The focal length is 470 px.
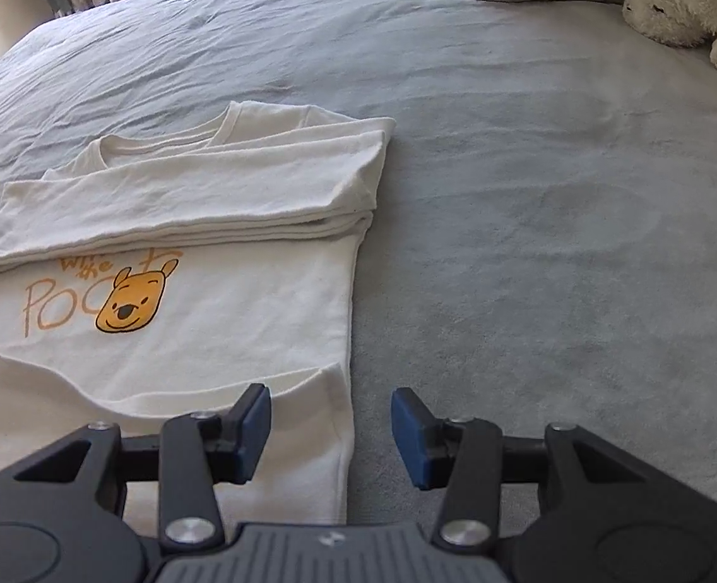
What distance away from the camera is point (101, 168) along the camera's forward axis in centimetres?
37.5

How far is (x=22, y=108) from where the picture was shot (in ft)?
2.113

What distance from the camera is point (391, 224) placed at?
27.6 cm

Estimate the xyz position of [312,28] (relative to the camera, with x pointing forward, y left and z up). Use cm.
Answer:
(54.4, 5.6, 34.4)

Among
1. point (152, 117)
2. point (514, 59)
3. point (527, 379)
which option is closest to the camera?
point (527, 379)

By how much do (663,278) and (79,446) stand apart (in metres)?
0.263

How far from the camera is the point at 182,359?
0.745 feet

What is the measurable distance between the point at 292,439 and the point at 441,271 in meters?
0.119

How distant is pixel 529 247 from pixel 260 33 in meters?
0.519

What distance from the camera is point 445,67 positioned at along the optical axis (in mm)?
399

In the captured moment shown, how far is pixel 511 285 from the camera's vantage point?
9.09 inches

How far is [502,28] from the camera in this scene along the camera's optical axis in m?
0.448

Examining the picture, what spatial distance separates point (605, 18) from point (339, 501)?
0.583 meters

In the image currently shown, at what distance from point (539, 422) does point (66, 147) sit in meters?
0.557

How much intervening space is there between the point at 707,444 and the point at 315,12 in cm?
67.8

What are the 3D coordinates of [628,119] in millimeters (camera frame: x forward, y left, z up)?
(309, -216, 134)

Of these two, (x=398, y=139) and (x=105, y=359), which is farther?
(x=398, y=139)

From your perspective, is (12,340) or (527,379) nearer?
(527,379)

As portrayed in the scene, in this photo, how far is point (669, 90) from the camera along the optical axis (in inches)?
12.82

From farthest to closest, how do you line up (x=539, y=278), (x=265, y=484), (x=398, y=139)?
(x=398, y=139), (x=539, y=278), (x=265, y=484)

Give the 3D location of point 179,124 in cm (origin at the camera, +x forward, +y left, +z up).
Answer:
(42.2, 17.6, 16.6)

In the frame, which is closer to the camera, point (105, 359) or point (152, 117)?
point (105, 359)

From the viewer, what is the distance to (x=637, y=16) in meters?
0.398
